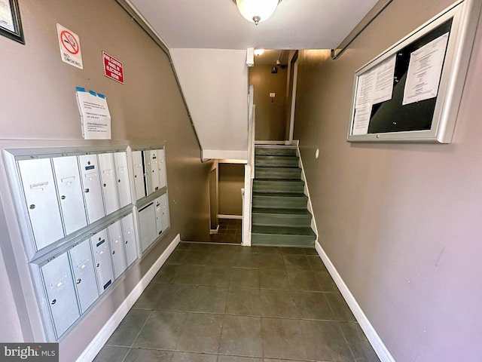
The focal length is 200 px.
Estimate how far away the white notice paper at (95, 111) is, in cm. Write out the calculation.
Edge pixels: (90, 91), (98, 140)
Actual span ~ 30.0 cm
Apparent span = sqrt((98 - 90)**2 + (140 - 91)**2) = 50 px
Depth = focal length * actual span / apparent span = 200 * 30.0 / 50 = 120.0 cm
